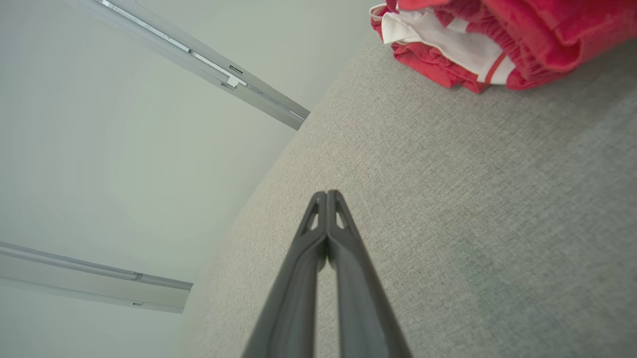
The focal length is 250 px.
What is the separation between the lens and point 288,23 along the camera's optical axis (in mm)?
533

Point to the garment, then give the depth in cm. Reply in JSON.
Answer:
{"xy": [498, 39], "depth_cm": 12.4}

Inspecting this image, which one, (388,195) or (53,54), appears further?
(53,54)

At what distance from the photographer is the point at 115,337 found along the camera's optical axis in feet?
2.77

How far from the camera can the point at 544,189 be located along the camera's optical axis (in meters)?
0.11

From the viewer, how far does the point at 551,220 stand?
0.351 feet

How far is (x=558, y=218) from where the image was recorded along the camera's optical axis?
0.10m

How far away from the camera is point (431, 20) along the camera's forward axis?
6.95 inches

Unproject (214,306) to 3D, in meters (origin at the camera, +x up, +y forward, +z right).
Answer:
(-0.209, 0.396, -0.166)

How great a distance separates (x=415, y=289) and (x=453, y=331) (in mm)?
28

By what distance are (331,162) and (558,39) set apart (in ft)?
0.65

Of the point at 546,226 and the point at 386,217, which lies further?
the point at 386,217

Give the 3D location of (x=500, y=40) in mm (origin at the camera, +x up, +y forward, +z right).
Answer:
(72, 123, 95)

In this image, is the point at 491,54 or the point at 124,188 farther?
the point at 124,188

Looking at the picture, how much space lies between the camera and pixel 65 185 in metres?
0.64

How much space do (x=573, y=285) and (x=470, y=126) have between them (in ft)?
0.32

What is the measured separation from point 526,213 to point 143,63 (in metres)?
0.68

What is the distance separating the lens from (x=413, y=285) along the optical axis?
146mm
